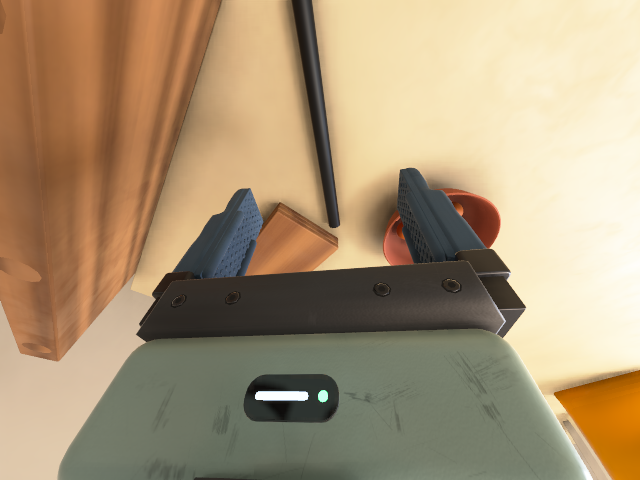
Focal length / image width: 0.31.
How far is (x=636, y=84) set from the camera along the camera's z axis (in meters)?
0.200

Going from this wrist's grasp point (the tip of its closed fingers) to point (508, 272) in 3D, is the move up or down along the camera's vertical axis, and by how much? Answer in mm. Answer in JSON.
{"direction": "down", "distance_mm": 38}

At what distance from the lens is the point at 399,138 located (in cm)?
23.7

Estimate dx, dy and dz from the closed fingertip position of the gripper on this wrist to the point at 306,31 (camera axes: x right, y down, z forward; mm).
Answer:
(-14, -133, 23)

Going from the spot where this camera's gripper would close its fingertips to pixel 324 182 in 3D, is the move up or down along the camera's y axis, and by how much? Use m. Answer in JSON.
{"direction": "up", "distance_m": 0.038}

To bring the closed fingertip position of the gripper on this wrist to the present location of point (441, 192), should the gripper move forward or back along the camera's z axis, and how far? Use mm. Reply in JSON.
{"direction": "back", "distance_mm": 42}

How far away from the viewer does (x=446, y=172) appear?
260mm

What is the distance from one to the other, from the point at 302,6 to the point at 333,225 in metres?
0.204

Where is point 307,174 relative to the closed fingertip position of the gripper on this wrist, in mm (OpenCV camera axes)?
(-18, -50, 117)

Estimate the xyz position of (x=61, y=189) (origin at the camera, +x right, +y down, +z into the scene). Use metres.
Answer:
(-0.153, -0.030, 0.133)

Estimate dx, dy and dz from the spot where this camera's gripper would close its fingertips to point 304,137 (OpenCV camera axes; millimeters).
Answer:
(-20, -81, 90)

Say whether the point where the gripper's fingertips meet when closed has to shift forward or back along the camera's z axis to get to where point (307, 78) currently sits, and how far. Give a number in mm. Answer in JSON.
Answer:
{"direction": "forward", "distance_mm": 44}

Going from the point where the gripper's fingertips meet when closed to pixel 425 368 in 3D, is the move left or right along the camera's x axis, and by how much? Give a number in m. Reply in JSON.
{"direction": "right", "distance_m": 0.018}

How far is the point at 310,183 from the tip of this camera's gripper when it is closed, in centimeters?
13.2

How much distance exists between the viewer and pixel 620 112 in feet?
0.702

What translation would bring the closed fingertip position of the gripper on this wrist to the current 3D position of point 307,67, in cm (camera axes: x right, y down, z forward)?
(-1.4, -11.7, 3.8)

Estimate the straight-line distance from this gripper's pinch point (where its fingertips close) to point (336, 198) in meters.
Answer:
0.128

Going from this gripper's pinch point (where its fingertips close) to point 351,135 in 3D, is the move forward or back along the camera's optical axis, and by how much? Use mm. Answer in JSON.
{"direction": "forward", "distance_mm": 87}
